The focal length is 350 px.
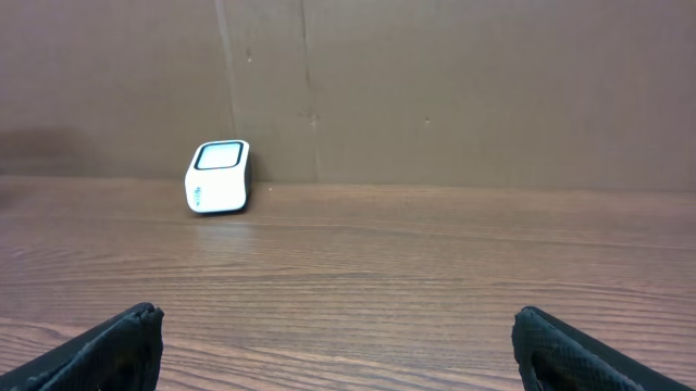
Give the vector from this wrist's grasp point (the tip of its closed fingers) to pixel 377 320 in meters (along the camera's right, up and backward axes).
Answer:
(0.032, -0.089, -0.248)

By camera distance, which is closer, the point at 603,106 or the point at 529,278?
the point at 529,278

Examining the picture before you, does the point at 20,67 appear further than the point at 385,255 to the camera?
Yes

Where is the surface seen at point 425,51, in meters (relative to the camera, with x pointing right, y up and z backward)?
(0.123, 0.218, -0.536)

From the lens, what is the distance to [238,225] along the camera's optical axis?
0.528 meters

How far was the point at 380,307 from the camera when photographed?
0.358 meters

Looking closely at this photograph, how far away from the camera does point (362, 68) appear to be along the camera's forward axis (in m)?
0.563

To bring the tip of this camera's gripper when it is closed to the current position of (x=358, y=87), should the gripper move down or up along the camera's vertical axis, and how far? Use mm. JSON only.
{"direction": "up", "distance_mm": 209}

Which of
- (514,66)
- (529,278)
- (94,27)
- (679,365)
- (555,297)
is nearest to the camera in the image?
(679,365)

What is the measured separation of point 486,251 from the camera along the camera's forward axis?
0.438 m

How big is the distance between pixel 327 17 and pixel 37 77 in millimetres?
586

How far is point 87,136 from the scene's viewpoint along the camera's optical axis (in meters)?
0.712

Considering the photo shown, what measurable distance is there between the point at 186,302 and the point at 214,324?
0.053 meters

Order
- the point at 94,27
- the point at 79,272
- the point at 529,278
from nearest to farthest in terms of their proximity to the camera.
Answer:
1. the point at 529,278
2. the point at 79,272
3. the point at 94,27

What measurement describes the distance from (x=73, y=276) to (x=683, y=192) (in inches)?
34.86

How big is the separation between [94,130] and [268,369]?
0.660 meters

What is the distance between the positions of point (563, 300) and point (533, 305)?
34mm

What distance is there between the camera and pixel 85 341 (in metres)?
0.067

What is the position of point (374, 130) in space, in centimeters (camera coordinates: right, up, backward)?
(5.1, 10.8, -60.2)

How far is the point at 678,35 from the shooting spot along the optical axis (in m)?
0.474

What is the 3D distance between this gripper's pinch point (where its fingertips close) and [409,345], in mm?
248

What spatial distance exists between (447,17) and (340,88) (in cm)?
19.1

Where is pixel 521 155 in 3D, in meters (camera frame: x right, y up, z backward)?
(0.290, 0.063, -0.577)

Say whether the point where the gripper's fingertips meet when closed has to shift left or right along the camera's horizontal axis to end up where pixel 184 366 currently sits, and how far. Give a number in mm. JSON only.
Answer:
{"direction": "left", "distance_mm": 139}

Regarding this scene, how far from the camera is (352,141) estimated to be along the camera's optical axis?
61.7 cm

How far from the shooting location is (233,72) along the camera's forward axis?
60.2 cm
